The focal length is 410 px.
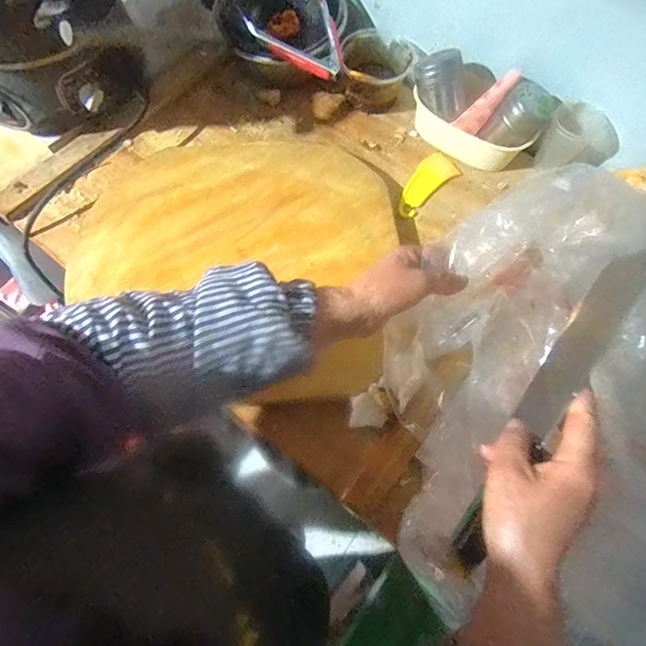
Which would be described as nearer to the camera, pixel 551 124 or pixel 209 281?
pixel 209 281

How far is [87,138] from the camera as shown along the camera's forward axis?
0.544 m

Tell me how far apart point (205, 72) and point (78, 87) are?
0.587 feet

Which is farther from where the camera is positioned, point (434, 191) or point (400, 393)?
point (434, 191)

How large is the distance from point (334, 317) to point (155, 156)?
39.3cm

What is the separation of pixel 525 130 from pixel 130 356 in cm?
51.8

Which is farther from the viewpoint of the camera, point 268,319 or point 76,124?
point 76,124

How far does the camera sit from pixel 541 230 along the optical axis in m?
0.361

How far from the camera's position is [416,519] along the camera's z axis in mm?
398

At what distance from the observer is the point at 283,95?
1.958ft

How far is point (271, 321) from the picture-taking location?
0.285m

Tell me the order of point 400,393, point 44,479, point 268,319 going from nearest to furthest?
point 44,479 < point 268,319 < point 400,393

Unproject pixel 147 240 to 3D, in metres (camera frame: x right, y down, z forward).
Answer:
(-0.216, -0.101, 0.500)

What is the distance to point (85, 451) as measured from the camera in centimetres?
24.5

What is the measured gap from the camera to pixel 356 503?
42.2 cm

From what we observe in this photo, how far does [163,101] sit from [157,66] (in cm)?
4.6

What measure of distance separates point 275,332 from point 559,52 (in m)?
0.570

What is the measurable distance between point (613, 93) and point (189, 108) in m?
0.585

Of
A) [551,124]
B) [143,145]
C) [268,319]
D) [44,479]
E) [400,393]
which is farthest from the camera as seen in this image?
[143,145]

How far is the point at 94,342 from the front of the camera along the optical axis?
25.4cm

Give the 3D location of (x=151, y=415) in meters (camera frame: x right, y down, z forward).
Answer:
(-0.115, 0.062, 0.274)

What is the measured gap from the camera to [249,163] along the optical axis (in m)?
0.543

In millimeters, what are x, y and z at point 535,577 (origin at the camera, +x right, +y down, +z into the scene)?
(126, 151, 241)
